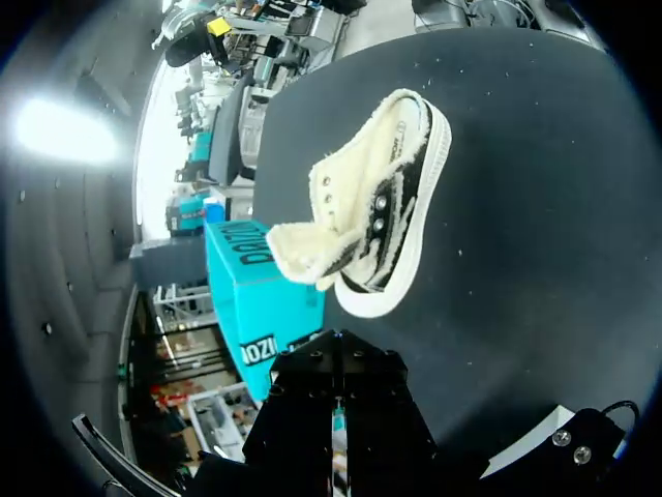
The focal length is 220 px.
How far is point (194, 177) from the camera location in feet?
13.326

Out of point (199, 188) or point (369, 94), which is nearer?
point (369, 94)

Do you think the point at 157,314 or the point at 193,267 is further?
the point at 157,314

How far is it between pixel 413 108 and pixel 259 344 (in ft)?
1.236

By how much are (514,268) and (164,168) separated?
18.127 feet

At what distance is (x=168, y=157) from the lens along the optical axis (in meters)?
3.378

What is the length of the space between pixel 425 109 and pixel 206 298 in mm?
4266

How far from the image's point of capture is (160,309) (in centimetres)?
306.5

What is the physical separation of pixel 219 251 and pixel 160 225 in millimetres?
5392

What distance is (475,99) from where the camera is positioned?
0.481ft

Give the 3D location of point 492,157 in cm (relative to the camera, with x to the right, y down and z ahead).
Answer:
(14.4, -9.0, 15.1)

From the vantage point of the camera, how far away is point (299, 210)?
1.379 feet

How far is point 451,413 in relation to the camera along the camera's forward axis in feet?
0.649

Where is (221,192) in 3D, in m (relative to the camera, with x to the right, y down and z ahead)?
(-0.781, -0.424, 1.289)

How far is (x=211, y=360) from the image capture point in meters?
2.672

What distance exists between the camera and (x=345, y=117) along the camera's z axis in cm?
29.4

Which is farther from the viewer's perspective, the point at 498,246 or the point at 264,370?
the point at 264,370
